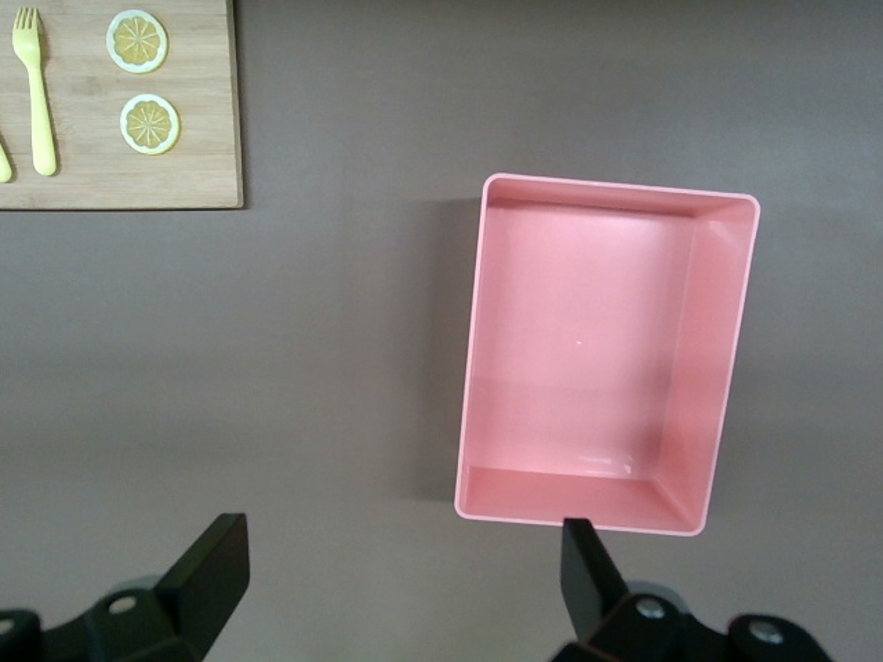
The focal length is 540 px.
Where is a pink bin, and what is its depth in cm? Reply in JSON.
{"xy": [609, 299], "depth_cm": 57.8}
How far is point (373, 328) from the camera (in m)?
0.59
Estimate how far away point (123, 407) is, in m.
0.60
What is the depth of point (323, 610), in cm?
64.2
